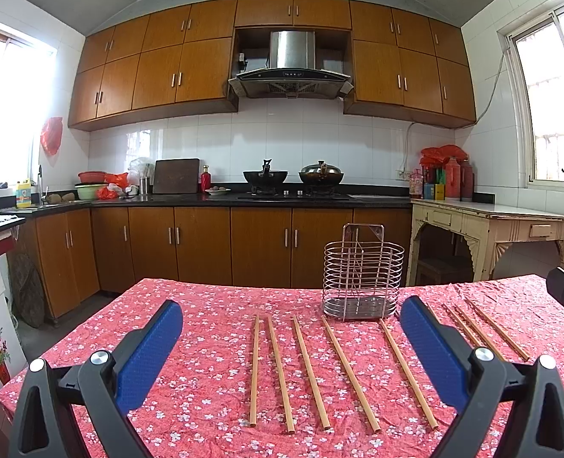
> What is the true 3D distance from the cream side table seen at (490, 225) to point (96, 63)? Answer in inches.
They're about 118.9 inches apart.
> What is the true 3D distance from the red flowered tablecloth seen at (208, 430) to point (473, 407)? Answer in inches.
They're about 10.3 inches apart.
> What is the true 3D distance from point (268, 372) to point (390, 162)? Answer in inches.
They're about 84.4 inches apart.
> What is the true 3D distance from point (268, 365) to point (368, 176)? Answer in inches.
They're about 79.8 inches apart.
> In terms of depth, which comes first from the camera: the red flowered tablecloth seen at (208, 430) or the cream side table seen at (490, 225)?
Going with the red flowered tablecloth.
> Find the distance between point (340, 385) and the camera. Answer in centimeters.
It's roughly 28.6 centimeters from the lens.
